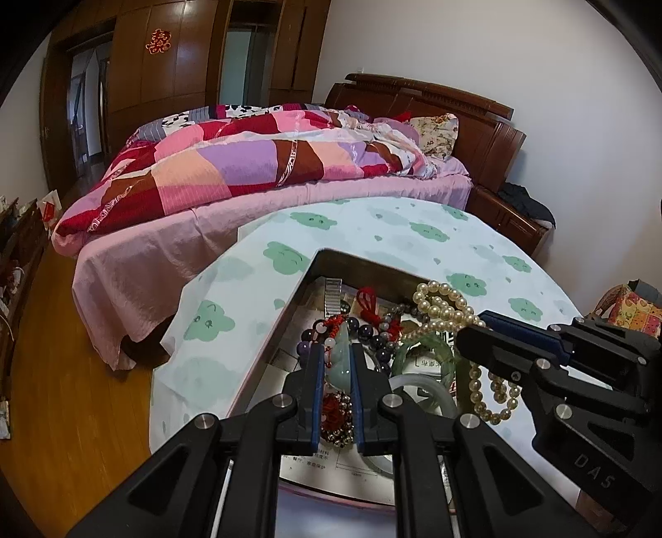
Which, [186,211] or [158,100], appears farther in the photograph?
[158,100]

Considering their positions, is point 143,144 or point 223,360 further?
point 143,144

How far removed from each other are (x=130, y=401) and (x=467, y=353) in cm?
98.8

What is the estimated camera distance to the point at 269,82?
2.237 metres

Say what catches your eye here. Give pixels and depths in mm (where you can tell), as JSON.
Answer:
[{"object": "open tin", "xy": [286, 314]}, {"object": "pale jade pendant", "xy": [341, 364], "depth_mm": 115}]

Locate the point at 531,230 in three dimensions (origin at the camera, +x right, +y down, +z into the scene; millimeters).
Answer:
(1089, -303, 1067)

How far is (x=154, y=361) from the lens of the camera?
2.431 feet

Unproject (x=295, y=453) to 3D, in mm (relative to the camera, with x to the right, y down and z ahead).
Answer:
(-12, 52, 66)

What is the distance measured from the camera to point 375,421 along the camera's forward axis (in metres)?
0.072

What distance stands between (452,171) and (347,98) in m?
1.486

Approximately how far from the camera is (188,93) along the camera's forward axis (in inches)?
73.60

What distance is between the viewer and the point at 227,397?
15.8 cm

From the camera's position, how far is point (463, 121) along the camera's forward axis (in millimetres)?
1298

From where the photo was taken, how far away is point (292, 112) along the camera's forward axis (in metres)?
1.025

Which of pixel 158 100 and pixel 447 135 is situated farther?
pixel 158 100

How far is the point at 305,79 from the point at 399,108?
176.4 centimetres

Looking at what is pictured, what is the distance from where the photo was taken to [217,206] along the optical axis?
646mm

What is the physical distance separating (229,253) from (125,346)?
833mm
